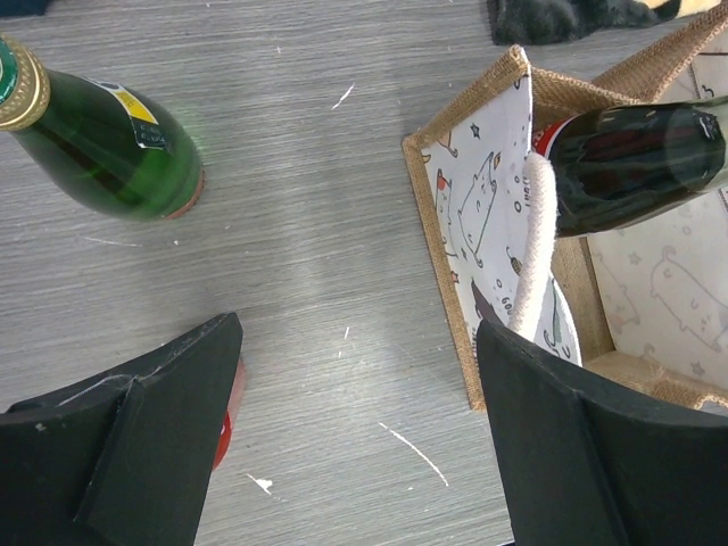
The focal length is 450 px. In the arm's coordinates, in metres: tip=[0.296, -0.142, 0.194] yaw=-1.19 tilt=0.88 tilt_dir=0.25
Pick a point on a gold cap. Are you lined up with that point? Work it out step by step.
Gold cap: at (24, 76)
Spot straight below the gripper: (320, 294)
Offset right in the image: about -0.101 m
Offset up in the image: about 0.075 m
Image right, in the arm's axes = (cos(yaw), sin(yaw)) = (cos(-1.19), sin(-1.19)) = (0.372, -0.928)
Image up, in the arm's axes = (-sin(yaw), cos(yaw)) = (0.928, 0.372)
Move = offset right * image right + offset up * image up = -0.101 * (0.372, -0.928) + 0.075 * (0.928, 0.372) = (0.032, 0.122) m
New position = tip + move = (0.296, -0.142) + (0.032, 0.122) = (0.328, -0.020) m
Length of the move = sqrt(0.032^2 + 0.122^2) = 0.126 m
Lined up (within 0.02 m)? 0.126 >= 0.02, so no
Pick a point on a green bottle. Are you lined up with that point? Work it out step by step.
Green bottle: at (109, 147)
Spot straight below the gripper: (320, 294)
Offset right in the image: about -0.097 m
Offset up in the image: about 0.068 m
Image right, in the arm's axes = (cos(yaw), sin(yaw)) = (cos(-1.19), sin(-1.19)) = (0.372, -0.928)
Image up, in the arm's axes = (-sin(yaw), cos(yaw)) = (0.928, 0.372)
Move = offset right * image right + offset up * image up = -0.097 * (0.372, -0.928) + 0.068 * (0.928, 0.372) = (0.027, 0.115) m
New position = tip + move = (0.296, -0.142) + (0.027, 0.115) = (0.323, -0.027) m
Length of the move = sqrt(0.027^2 + 0.115^2) = 0.118 m
Lined up (within 0.02 m)? 0.118 >= 0.02, so no
